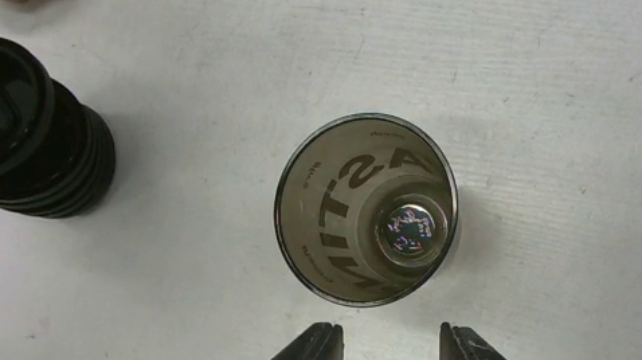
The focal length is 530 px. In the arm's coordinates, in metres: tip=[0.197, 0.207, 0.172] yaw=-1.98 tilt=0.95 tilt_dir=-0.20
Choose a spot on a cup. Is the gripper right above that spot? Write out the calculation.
Cup: at (365, 210)
Spot straight below the gripper: (468, 293)
Offset right in the picture: about -0.062 m
Offset up in the picture: about 0.050 m
Picture right, in the arm's axes = (cos(yaw), sin(yaw)) = (cos(-1.98), sin(-1.98)) = (-0.398, -0.917)
Picture up, in the arm's axes = (-sin(yaw), cos(yaw)) = (0.917, -0.398)
Move = offset right * picture right + offset up * picture up = -0.062 * (-0.398, -0.917) + 0.050 * (0.917, -0.398) = (0.071, 0.037) m
Goal = tip + move = (0.197, 0.207) + (0.071, 0.037) = (0.268, 0.244) m
Distance to move = sqrt(0.071^2 + 0.037^2) = 0.080 m
Lined up (within 0.02 m)? 0.080 >= 0.02, so no
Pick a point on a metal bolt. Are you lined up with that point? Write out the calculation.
Metal bolt: at (411, 230)
Spot straight below the gripper: (468, 293)
Offset right in the picture: about -0.035 m
Offset up in the picture: about 0.039 m
Picture right, in the arm's axes = (cos(yaw), sin(yaw)) = (cos(-1.98), sin(-1.98)) = (-0.398, -0.917)
Picture up, in the arm's axes = (-sin(yaw), cos(yaw)) = (0.917, -0.398)
Move = offset right * picture right + offset up * picture up = -0.035 * (-0.398, -0.917) + 0.039 * (0.917, -0.398) = (0.050, 0.017) m
Goal = tip + move = (0.197, 0.207) + (0.050, 0.017) = (0.247, 0.224) m
Distance to move = sqrt(0.050^2 + 0.017^2) = 0.053 m
Lined up (within 0.02 m)? 0.053 >= 0.02, so no
